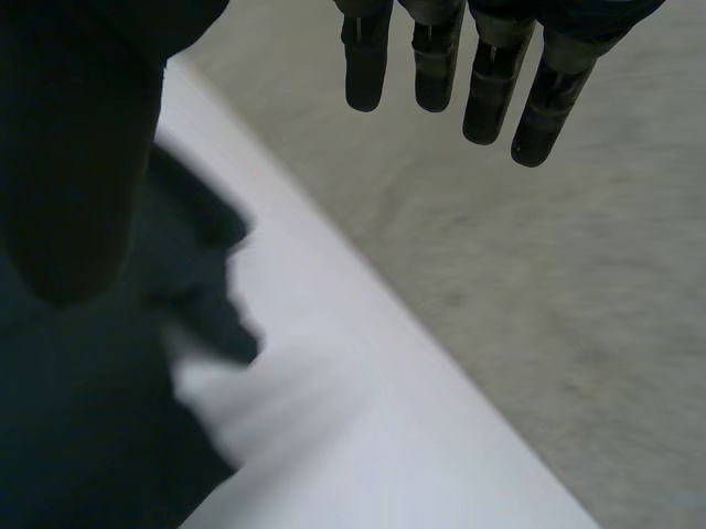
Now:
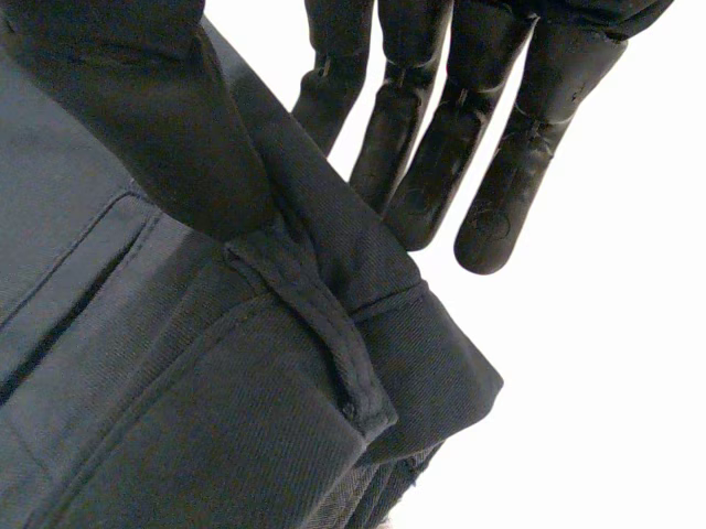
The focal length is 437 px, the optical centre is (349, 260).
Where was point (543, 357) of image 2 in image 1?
[413, 400]
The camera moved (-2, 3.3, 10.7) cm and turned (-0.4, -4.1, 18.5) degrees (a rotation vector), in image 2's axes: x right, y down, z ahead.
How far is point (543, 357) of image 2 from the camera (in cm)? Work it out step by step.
Match in image 1: (413, 400)
Lens distortion: small
With the camera's turn undone = (413, 400) rotated by (0.4, 4.1, -18.5) degrees = (486, 366)
Shift in x = 486 - 543 = -57 px
Pixels from centre = 486 - 349 = 137 px
Depth = (focal length × move right - pixels from centre × move ahead) / shift = (437 × (-2) - 137 × 10.7) / (-57) = (-874 - 1465.9) / (-57) = -2339.9 / (-57) = 41.1 cm
